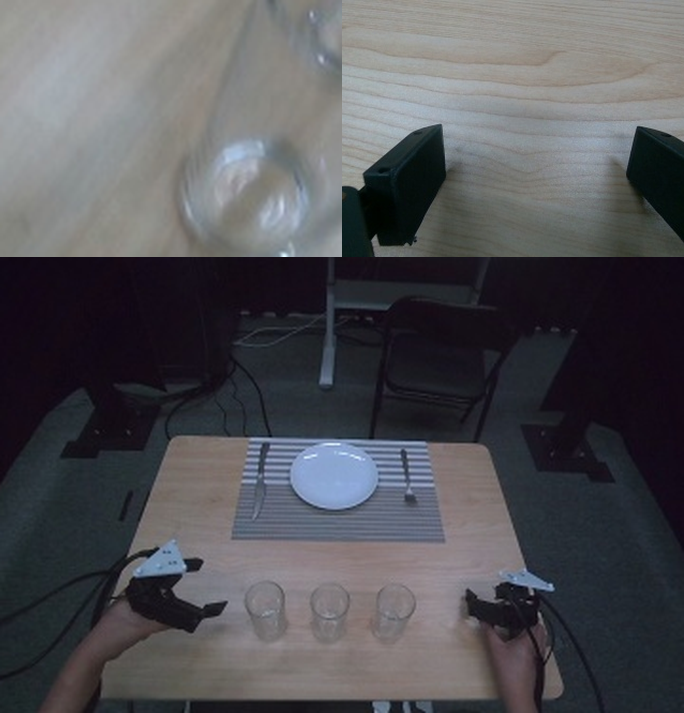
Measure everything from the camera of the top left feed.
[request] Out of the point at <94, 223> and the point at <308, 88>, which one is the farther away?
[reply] the point at <94, 223>
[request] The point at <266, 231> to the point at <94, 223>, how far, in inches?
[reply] 2.5 inches
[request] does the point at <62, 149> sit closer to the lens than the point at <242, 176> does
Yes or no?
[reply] no
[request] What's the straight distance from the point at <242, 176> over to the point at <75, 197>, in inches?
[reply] 2.7 inches
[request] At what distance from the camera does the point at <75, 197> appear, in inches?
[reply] 8.7 inches
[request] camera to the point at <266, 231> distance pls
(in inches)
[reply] 7.7 inches
